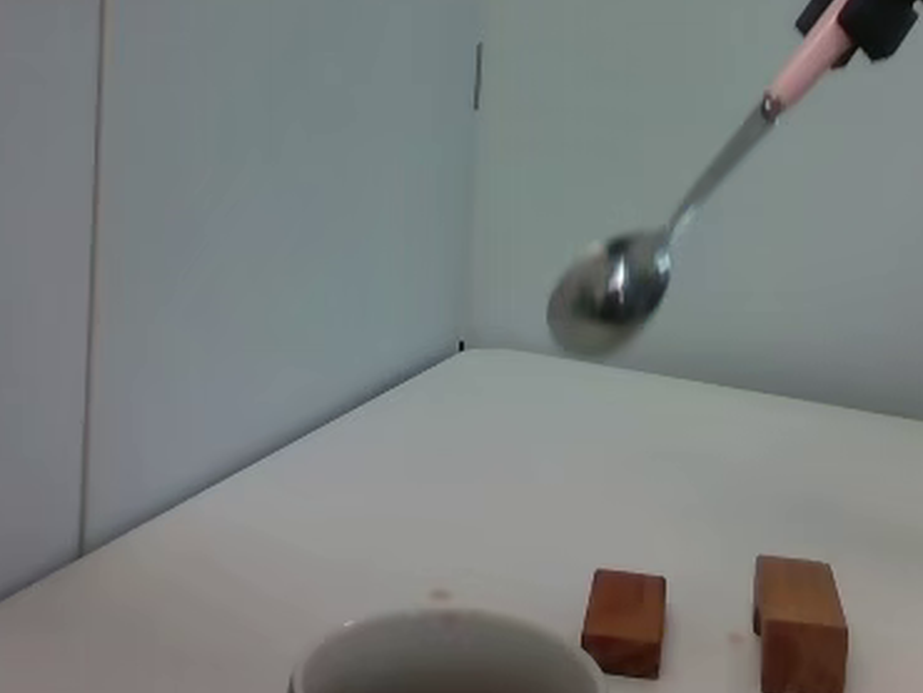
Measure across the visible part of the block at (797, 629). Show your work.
True size ≈ 3.3 cm
Opposite edges: (754, 629), (846, 629)
Apparent size = 846 - 754 = 92 px
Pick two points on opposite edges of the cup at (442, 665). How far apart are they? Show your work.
True size ≈ 7.3 cm
Opposite edges: (300, 665), (594, 665)
Apparent size = 594 - 300 = 294 px
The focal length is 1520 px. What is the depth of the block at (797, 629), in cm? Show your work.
Distance from the camera = focal length · true size / apparent size = 1520 · 3.3 / 92 = 54.5 cm
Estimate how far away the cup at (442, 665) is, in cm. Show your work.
Distance from the camera = focal length · true size / apparent size = 1520 · 7.3 / 294 = 37.7 cm
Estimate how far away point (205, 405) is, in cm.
73.9
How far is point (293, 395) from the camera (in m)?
0.820
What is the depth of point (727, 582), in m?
0.663
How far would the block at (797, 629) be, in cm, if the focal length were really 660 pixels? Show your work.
Distance from the camera = focal length · true size / apparent size = 660 · 3.3 / 92 = 23.7 cm
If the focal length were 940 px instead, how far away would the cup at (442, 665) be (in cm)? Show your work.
Distance from the camera = focal length · true size / apparent size = 940 · 7.3 / 294 = 23.3 cm
